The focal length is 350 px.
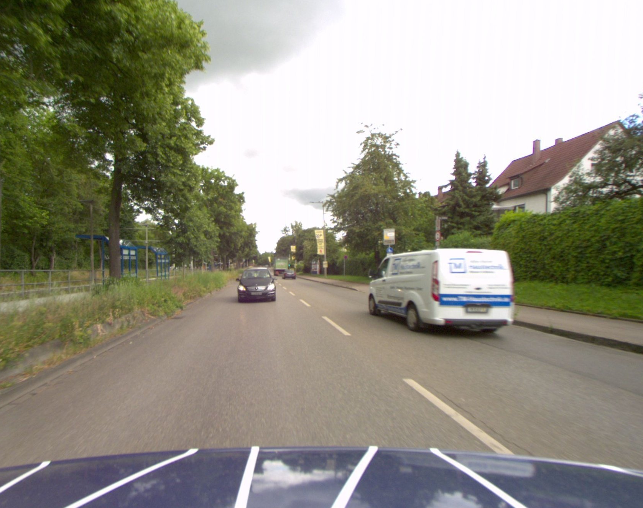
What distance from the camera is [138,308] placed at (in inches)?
389

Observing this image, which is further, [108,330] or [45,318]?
[108,330]

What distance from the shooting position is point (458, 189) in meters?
28.6

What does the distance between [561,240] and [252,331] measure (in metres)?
12.8

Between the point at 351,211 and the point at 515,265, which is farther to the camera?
the point at 351,211

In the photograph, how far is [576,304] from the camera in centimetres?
1271

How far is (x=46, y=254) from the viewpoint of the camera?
104 feet

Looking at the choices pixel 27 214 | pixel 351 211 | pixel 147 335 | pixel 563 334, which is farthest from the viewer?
pixel 351 211

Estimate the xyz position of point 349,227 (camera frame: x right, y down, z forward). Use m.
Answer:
(1.95, -2.21, 30.90)

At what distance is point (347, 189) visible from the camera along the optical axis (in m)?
30.6

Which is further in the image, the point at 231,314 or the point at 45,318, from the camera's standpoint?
the point at 231,314

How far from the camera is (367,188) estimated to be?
2900 centimetres

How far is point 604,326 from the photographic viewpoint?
10.2 metres

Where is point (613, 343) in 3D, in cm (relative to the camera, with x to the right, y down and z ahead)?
(573, 185, 825)

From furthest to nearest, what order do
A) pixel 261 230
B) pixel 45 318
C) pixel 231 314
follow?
pixel 261 230 > pixel 231 314 > pixel 45 318

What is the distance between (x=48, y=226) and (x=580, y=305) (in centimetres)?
3451

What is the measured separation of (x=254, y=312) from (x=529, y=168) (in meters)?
32.1

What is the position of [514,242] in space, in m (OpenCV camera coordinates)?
(8.57, -0.44, 18.26)

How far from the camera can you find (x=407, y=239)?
30.7 metres

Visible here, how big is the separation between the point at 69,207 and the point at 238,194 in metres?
17.6

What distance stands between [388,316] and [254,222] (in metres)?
53.5

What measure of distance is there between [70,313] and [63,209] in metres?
28.3

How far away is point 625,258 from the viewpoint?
42.7 ft
